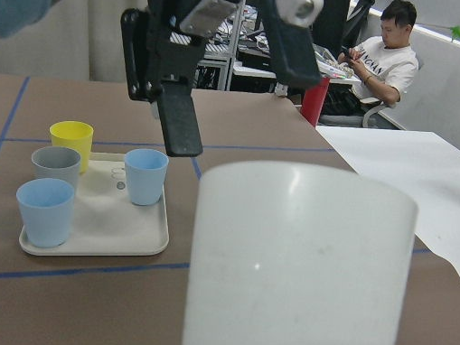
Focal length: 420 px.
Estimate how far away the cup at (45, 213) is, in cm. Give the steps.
Physical size ≈ 10.3 cm
Endpoints: (45, 178), (45, 247)
Size in pixels = 247 - 178 = 69 px
Depth = focal length · physical size / size in pixels = 420 · 10.3 / 69 = 62.7 cm
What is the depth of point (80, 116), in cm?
103.2
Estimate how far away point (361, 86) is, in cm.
253.3
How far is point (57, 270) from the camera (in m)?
0.597
